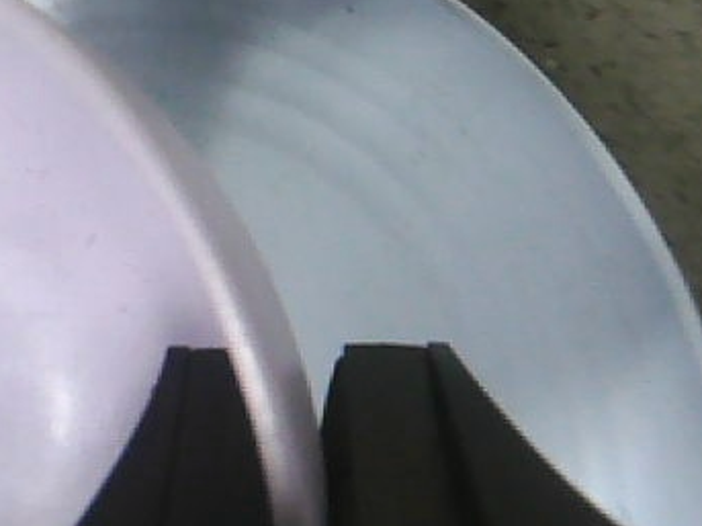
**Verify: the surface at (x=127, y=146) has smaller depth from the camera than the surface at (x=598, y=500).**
yes

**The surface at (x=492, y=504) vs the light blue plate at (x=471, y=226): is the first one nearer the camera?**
yes

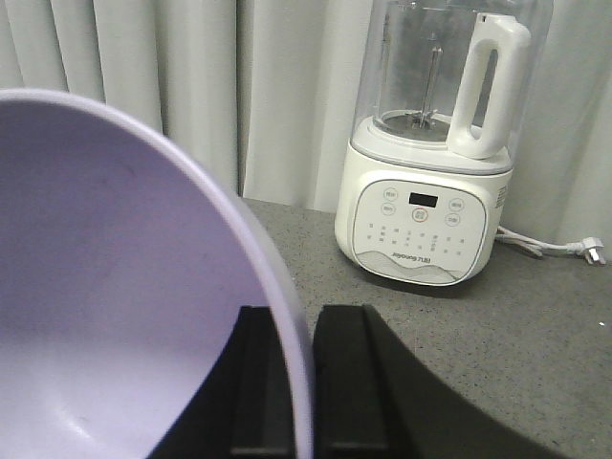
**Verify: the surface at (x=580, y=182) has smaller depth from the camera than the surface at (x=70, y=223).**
no

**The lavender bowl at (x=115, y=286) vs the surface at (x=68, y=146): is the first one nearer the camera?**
no

